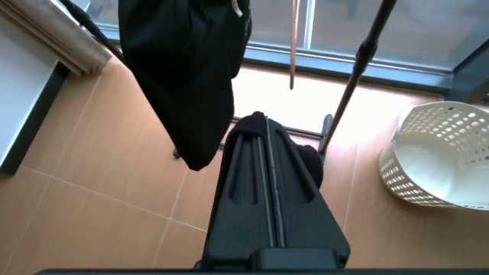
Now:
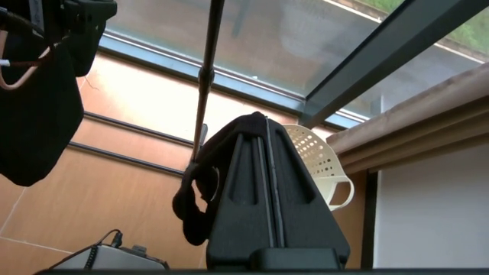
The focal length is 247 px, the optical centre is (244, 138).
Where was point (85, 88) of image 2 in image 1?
hidden
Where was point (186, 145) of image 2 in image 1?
[313, 137]
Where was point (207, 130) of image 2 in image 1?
[331, 120]
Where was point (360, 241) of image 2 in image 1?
out of view
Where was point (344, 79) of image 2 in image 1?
out of view
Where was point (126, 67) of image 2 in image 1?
[248, 70]
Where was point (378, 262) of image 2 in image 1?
out of view
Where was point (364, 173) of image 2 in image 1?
out of view
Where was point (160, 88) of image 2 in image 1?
[280, 85]
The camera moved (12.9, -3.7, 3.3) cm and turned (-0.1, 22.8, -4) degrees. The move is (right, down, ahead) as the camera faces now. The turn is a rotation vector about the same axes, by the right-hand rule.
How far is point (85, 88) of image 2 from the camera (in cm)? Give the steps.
Match in image 1: hidden, so can't triangulate
Estimated depth ~ 126.2 cm
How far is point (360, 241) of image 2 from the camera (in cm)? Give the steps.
Match in image 1: out of view, so can't triangulate
Estimated depth ~ 132.9 cm
